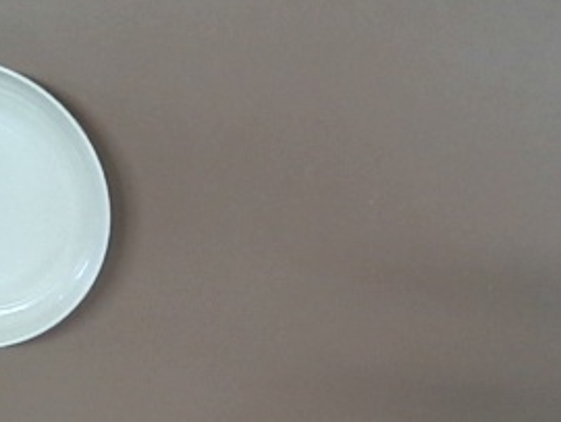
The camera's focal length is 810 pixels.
Where along the depth axis is the spot at (36, 63), counting from the camera?
Roughly 54.0 cm from the viewpoint.
What distance is the spot at (107, 242) from the camera at?
Depth: 54.2 cm.
Give me the depth of the spot at (75, 420).
59.5 cm, roughly.
